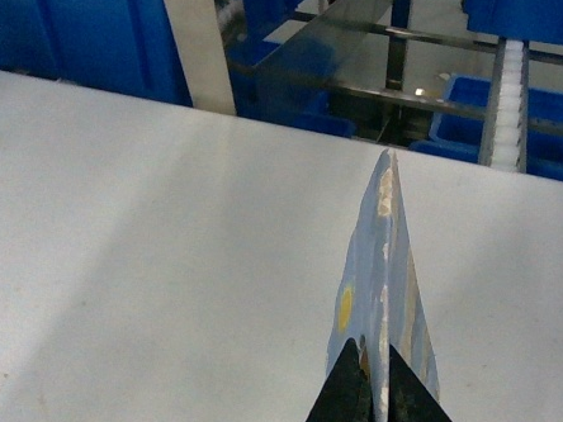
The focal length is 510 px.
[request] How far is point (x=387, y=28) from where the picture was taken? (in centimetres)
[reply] approx. 83.6cm
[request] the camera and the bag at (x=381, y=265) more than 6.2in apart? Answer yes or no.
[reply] no
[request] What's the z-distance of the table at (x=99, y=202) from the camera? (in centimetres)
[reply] approx. 35.2cm
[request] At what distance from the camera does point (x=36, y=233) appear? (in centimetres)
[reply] approx. 33.9cm
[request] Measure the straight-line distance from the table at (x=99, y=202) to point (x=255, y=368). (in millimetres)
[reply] approx. 166mm
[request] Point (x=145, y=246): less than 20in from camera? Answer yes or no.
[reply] yes
